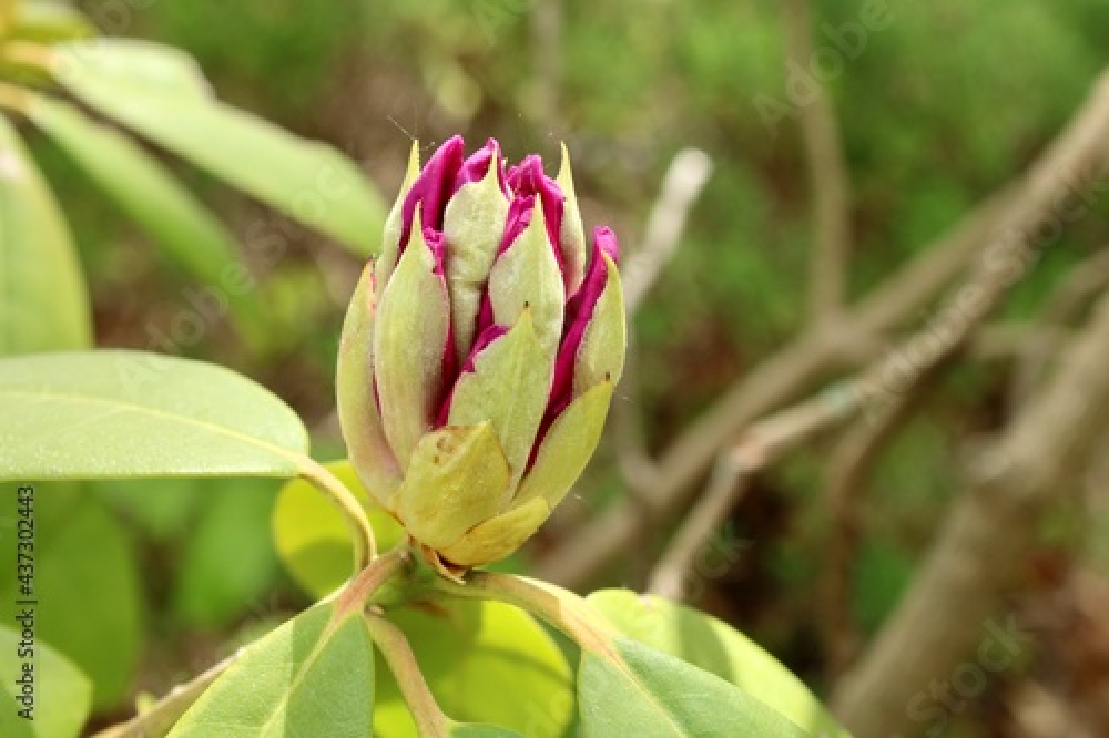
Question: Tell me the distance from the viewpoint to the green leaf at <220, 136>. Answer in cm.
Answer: Depth: 26.3 centimetres.

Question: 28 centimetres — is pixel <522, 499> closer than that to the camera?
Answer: Yes

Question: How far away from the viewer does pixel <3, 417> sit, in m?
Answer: That's 0.179 metres.

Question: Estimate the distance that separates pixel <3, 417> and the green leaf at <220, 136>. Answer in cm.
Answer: roughly 9.0 centimetres

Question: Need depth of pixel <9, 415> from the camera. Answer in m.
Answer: Roughly 0.180 metres from the viewpoint.

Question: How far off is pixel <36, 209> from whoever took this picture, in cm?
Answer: Around 24.5 centimetres.

